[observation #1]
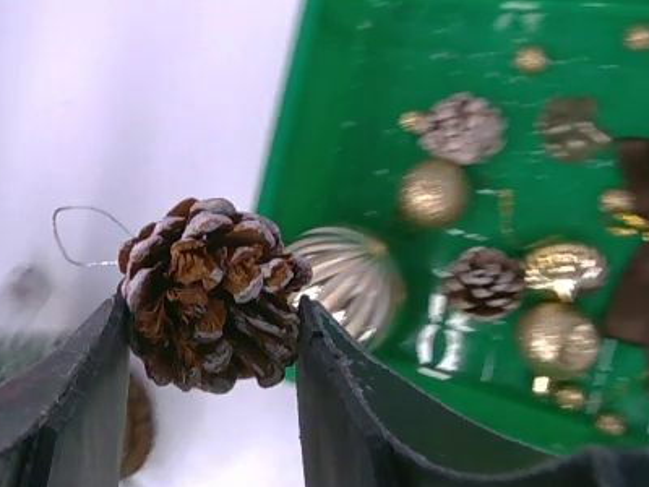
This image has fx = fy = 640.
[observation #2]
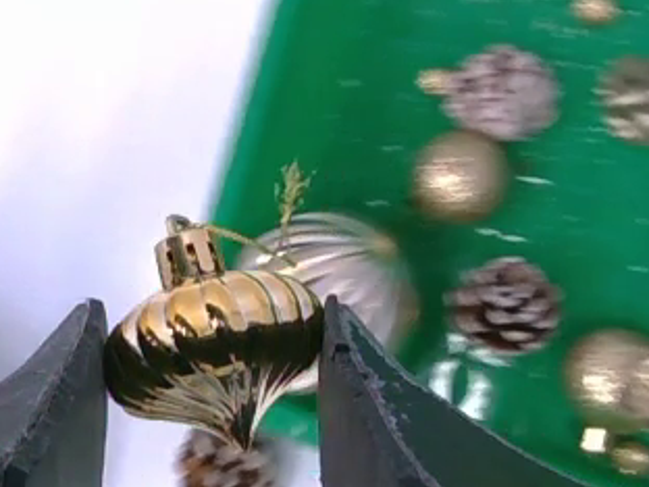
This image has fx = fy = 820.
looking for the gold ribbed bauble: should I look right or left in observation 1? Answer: right
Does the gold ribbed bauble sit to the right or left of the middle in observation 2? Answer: left
